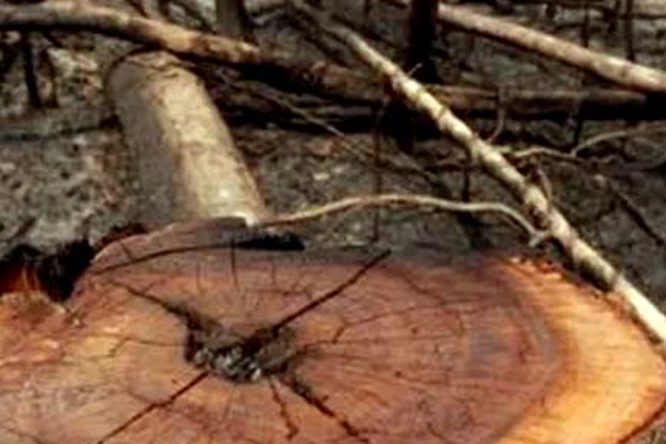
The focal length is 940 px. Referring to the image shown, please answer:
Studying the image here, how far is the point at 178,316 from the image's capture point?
1.57 metres

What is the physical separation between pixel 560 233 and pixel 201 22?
477 centimetres

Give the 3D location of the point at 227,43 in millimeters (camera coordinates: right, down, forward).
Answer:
(-466, -783, 4078)

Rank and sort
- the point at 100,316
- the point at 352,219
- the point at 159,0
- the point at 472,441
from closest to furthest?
the point at 472,441, the point at 100,316, the point at 352,219, the point at 159,0

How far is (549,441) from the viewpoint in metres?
1.29

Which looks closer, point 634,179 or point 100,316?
point 100,316

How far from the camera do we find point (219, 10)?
5509 mm

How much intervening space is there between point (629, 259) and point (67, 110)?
3366mm

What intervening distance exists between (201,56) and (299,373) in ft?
9.16

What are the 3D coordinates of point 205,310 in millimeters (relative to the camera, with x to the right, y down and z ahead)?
(-218, 151, 1590)

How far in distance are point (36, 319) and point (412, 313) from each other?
2.14 feet

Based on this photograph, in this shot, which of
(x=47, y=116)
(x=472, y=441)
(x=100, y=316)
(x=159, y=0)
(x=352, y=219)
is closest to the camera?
(x=472, y=441)

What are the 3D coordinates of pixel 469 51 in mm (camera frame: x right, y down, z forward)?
(1035, -1315, 7377)

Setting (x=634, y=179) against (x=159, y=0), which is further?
(x=159, y=0)

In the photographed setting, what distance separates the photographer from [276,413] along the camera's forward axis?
1.34m

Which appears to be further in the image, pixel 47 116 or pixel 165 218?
pixel 47 116

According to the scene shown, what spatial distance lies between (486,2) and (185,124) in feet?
18.5

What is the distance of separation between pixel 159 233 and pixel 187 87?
9.35 feet

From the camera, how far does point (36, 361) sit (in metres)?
1.46

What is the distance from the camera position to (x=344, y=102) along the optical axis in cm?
511

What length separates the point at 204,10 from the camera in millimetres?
8081

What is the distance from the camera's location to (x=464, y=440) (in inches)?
51.3

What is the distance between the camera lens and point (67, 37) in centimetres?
686
